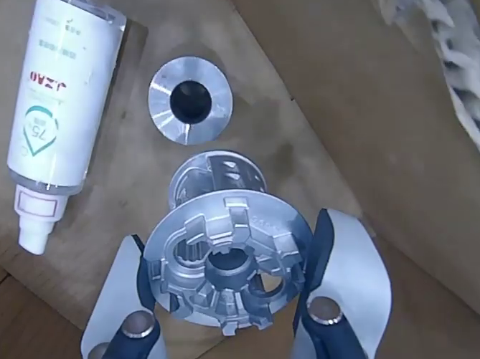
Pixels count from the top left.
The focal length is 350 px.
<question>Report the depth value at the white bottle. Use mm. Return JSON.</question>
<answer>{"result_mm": 172}</answer>
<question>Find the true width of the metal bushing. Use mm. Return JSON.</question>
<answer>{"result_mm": 47}</answer>
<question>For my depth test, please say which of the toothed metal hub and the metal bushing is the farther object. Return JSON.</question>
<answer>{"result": "metal bushing"}</answer>
